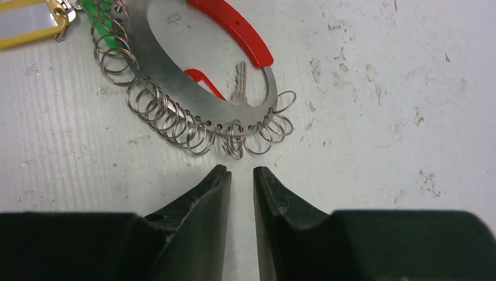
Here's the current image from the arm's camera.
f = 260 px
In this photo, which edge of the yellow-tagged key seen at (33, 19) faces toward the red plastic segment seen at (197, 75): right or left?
right
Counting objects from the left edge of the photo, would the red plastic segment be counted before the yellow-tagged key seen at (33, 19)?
no
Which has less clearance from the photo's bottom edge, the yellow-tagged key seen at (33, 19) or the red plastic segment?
the red plastic segment
